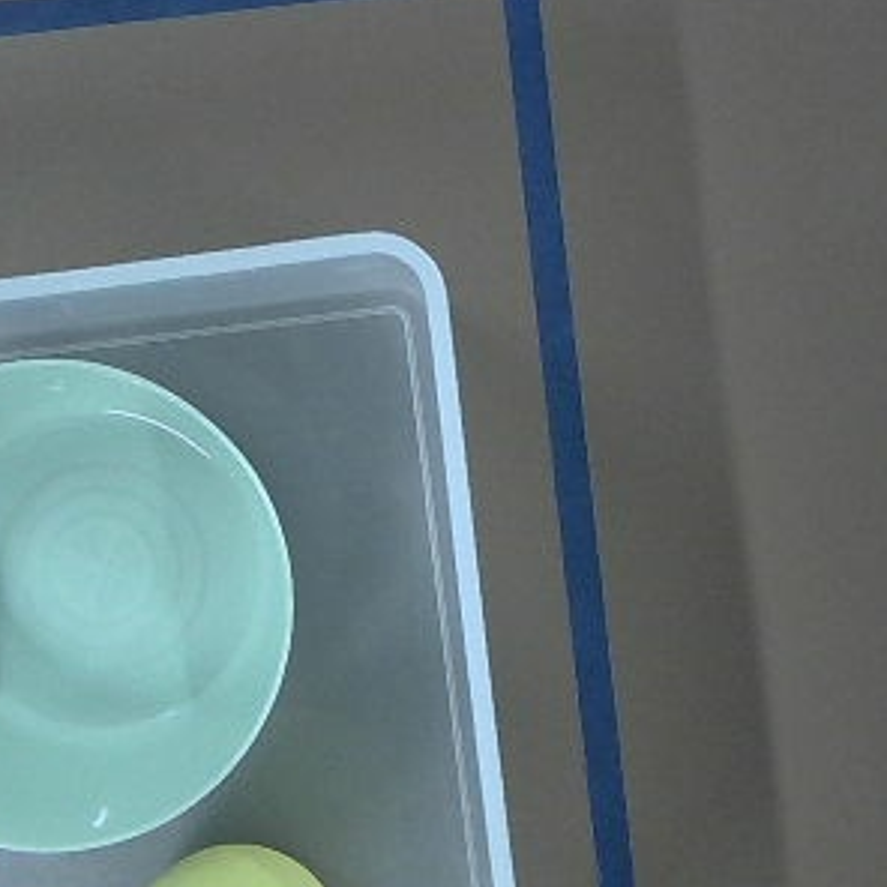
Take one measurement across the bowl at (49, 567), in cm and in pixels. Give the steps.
Real size ≈ 12.2 cm
Edge pixels: (47, 361), (47, 849)
Apparent size = 849 − 361 = 488 px
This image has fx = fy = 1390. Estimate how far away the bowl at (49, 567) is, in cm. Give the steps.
Depth = focal length × real size / apparent size = 1390 × 12.2 / 488 = 34.8 cm
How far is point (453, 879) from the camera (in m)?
0.379
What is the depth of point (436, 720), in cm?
38.0
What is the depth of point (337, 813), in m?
0.380
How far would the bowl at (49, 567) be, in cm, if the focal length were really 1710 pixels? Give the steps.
Depth = focal length × real size / apparent size = 1710 × 12.2 / 488 = 42.8 cm
